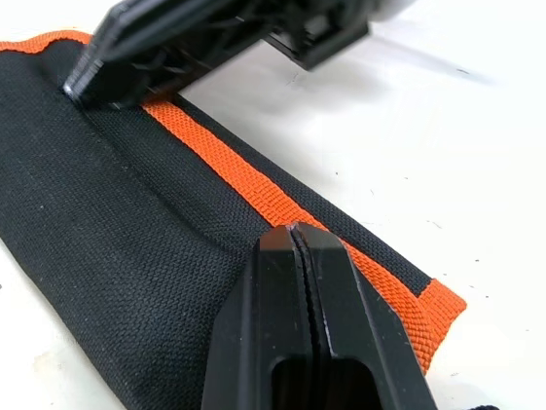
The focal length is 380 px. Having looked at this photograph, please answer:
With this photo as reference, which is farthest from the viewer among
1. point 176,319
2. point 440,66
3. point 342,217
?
point 440,66

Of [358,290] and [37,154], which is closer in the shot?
[358,290]

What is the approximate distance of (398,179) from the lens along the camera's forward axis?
13.6 cm

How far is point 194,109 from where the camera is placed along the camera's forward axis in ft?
0.445

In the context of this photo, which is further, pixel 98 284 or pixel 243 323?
pixel 98 284

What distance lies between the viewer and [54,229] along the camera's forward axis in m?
0.099

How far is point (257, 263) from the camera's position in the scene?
7.5 cm

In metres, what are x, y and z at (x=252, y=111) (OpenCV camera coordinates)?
(-0.008, -0.036, 0.147)

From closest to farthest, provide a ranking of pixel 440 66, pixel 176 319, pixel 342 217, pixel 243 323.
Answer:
pixel 243 323, pixel 176 319, pixel 342 217, pixel 440 66

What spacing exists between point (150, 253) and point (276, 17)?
83 millimetres

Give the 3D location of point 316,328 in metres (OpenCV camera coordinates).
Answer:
(0.007, 0.020, 0.062)

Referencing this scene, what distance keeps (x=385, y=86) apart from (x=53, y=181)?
0.438 feet

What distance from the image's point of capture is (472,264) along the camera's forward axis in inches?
4.65

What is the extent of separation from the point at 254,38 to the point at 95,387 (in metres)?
0.109

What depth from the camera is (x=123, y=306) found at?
8.5 cm

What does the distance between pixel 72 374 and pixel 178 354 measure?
0.092ft

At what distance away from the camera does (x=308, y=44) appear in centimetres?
13.2

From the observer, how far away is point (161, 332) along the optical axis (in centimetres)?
8.2

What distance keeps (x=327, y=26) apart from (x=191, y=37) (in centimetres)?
4.6

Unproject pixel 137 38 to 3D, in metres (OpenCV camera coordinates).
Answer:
(-0.041, -0.050, 0.112)

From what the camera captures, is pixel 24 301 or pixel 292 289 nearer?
pixel 292 289

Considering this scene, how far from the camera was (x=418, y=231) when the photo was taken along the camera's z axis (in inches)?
4.88
